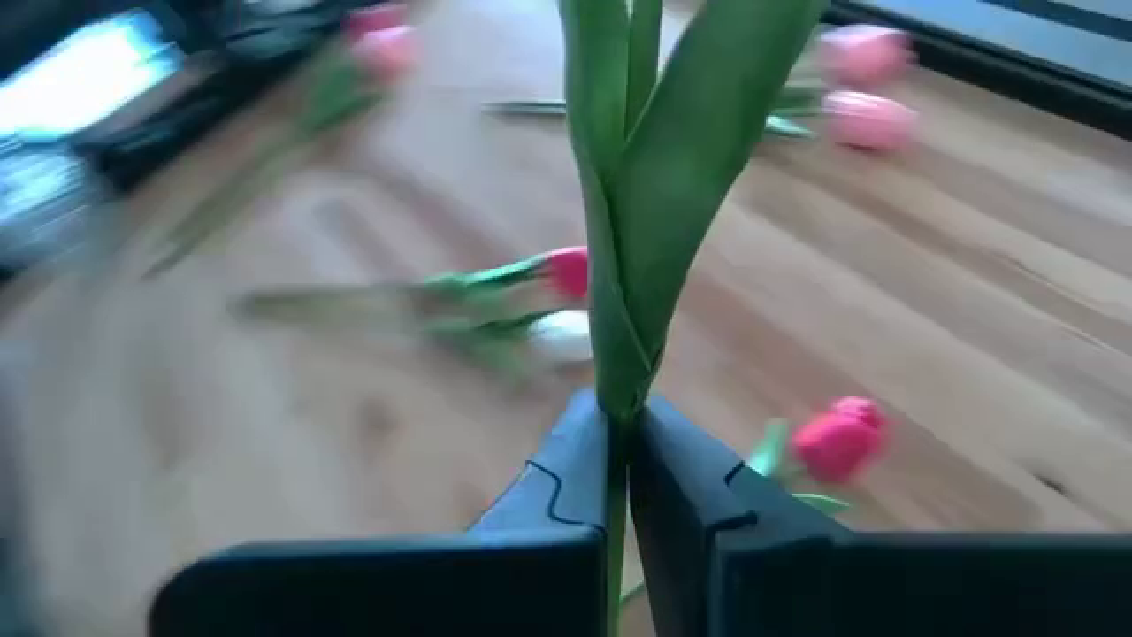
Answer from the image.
If I crop a thin strip at a time from the left side, which of the pink tulip at [839, 441] or the red tulip at [568, 262] stays in the picture longer?
A) the red tulip B) the pink tulip
B)
If a sideways scanning beam hits the red tulip at [568, 262] after the pink tulip at [839, 441], is it travelling toward the right or left?
A) right B) left
B)
